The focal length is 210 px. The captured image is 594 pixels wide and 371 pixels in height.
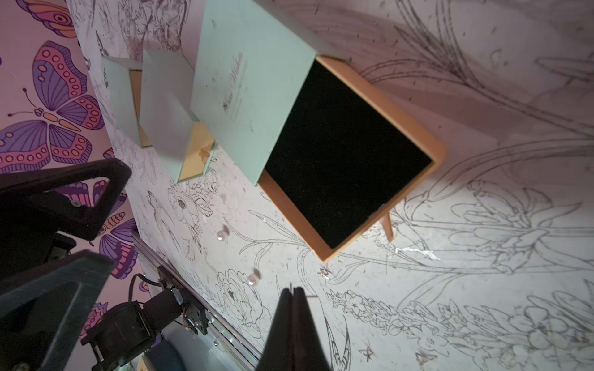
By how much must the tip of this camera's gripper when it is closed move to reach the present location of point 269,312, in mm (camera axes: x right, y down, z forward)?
(-29, 102, 167)

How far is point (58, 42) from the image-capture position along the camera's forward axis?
1.566ft

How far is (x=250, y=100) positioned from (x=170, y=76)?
11.7cm

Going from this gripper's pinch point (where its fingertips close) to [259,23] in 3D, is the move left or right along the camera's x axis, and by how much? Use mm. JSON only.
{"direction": "left", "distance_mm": 18}

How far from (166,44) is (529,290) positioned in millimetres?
351

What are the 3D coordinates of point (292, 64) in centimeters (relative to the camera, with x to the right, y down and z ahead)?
(0.1, -5.6, 10.6)

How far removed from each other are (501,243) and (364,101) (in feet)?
0.31

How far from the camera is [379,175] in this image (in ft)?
0.34

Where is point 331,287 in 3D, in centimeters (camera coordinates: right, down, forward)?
(3.5, 8.6, 18.2)

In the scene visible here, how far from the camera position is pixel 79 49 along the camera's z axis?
50.4 centimetres

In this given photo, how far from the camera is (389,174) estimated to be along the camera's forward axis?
101 millimetres

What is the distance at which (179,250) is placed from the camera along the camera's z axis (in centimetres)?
41.0

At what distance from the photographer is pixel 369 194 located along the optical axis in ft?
0.37

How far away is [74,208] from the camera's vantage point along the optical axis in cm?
16.2

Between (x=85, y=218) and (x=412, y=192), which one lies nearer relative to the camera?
(x=412, y=192)

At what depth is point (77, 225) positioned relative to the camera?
16.0cm

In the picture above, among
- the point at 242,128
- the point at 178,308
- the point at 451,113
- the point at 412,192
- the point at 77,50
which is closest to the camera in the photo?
the point at 451,113

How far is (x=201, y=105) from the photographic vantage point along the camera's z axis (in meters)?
0.17

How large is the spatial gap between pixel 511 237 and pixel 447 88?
2.88 inches

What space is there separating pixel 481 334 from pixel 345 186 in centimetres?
11.0

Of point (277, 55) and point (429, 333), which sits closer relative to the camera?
point (277, 55)

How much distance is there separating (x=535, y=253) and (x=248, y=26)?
0.18 metres

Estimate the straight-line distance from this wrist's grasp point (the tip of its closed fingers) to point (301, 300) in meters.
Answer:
0.01

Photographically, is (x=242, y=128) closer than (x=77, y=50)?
Yes

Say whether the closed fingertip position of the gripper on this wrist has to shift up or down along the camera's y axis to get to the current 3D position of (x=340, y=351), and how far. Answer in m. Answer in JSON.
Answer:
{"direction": "down", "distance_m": 0.100}

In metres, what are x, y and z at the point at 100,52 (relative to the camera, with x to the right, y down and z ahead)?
(-0.346, -0.218, 0.377)

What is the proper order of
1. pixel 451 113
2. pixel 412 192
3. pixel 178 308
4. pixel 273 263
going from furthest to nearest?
pixel 178 308
pixel 273 263
pixel 412 192
pixel 451 113
